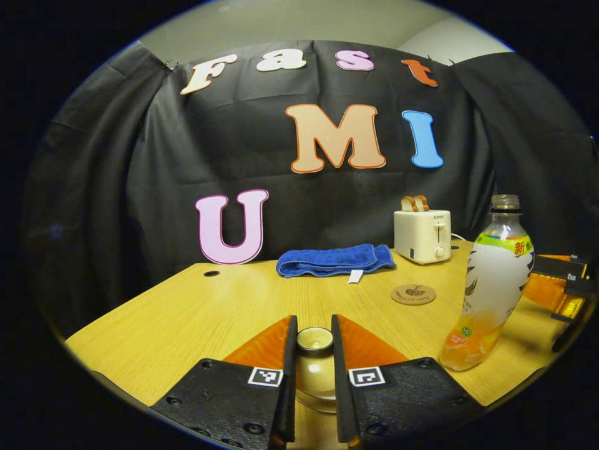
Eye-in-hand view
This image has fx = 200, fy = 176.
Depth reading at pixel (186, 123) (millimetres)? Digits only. 662
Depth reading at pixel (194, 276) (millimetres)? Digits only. 534
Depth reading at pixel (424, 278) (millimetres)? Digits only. 369
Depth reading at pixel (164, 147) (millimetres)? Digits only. 647
